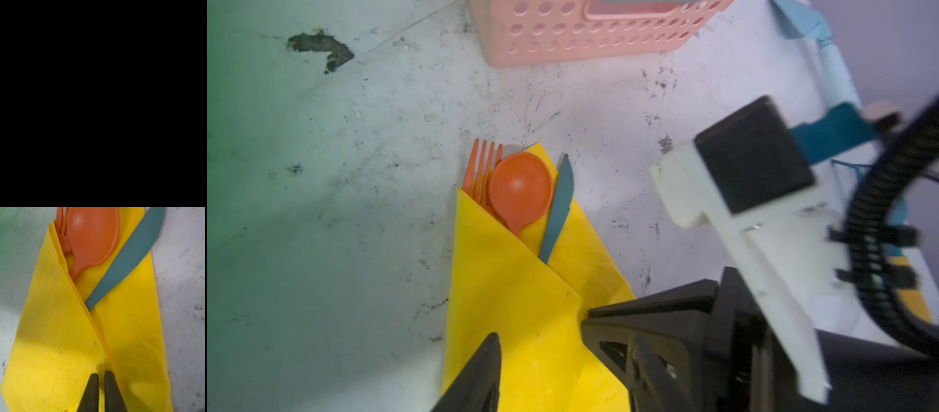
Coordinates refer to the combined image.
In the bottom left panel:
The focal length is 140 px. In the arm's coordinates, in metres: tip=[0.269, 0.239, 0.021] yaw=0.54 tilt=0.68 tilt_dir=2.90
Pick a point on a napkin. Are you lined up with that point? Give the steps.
Napkin: pixel (54, 341)
Where the gripper would land if lowered vertically: (103, 375)
Offset right in the picture ~ -0.037 m
Offset up in the picture ~ 0.021 m
Picture right, in the arm's axes = (cos(yaw), sin(yaw)) = (cos(0.54), sin(0.54)) = (0.858, 0.514)
Picture up, in the arm's axes = (-sin(yaw), cos(yaw)) = (-0.514, 0.858)
Move = offset right * picture right + offset up * picture up = -0.037 * (0.858, 0.514) + 0.021 * (-0.514, 0.858) = (-0.043, -0.001) m
New position = tip + move = (0.269, 0.239) + (-0.043, -0.001) = (0.226, 0.238) m
Length of the move = sqrt((-0.043)**2 + (-0.001)**2) = 0.043 m
Lined up (within 0.02 m)? 0.043 >= 0.02, so no
